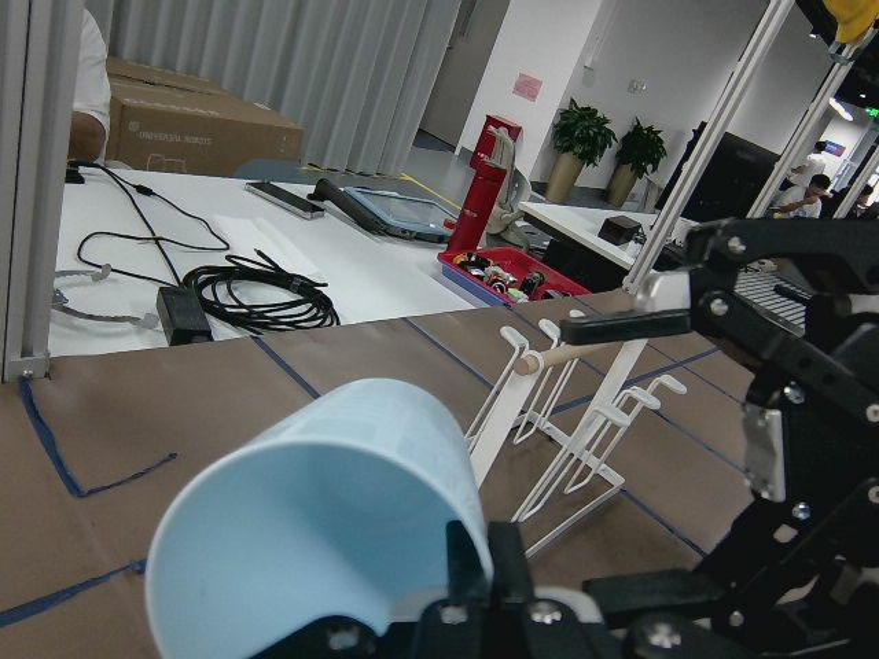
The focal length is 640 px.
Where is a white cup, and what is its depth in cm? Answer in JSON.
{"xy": [316, 522], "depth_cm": 20.2}
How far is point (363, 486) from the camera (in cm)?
21.4
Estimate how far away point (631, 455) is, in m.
0.776
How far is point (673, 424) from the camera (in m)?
0.894
